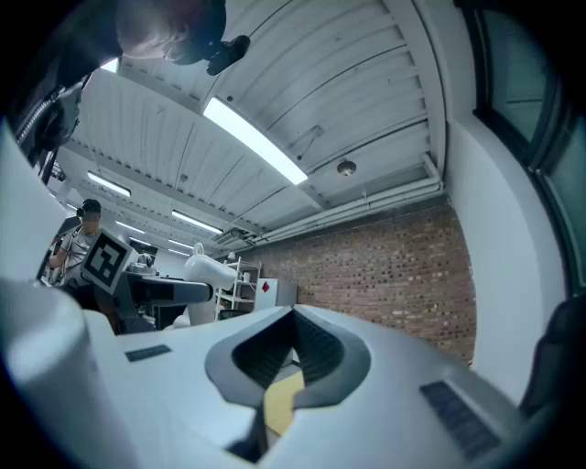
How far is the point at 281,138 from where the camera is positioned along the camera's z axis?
52.93 inches

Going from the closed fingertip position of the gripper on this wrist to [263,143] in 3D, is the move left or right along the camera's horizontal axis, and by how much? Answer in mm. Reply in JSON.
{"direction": "left", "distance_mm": 273}

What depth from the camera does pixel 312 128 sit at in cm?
122.1

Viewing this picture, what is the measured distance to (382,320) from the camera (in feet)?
4.62

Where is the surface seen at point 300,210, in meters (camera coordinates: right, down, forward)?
(0.121, -0.492, 2.676)

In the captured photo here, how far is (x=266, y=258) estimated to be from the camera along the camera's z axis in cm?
330.1

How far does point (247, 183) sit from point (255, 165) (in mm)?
415

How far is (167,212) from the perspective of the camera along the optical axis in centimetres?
284.8

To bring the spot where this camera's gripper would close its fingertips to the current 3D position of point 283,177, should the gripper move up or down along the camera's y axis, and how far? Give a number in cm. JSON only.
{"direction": "up", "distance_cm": 80.1}

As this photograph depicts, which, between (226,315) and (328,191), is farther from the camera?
(328,191)

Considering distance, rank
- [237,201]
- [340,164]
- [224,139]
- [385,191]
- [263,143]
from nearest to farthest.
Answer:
[263,143]
[340,164]
[224,139]
[385,191]
[237,201]

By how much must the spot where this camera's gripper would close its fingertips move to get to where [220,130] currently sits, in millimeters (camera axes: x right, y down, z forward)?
(-818, -1216, 1102)

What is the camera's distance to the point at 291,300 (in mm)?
2189

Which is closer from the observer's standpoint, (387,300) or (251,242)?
(387,300)

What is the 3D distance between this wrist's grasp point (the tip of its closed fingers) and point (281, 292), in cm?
211.8

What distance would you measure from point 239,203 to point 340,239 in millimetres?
1983

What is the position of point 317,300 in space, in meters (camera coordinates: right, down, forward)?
(0.365, 1.059, 2.095)

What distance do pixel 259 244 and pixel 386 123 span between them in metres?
3.31

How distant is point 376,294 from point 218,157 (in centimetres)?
275.7

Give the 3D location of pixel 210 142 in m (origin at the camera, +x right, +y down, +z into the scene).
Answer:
(-1.026, -1.130, 1.341)

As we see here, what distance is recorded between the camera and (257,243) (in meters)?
3.37

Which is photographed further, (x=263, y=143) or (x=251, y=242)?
(x=251, y=242)

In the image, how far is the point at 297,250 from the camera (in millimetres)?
2740

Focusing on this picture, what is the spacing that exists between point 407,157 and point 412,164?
16.8cm

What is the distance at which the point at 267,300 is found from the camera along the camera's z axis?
2.00m

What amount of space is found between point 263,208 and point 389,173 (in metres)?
2.26

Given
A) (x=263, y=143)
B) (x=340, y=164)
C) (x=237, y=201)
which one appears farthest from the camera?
(x=237, y=201)
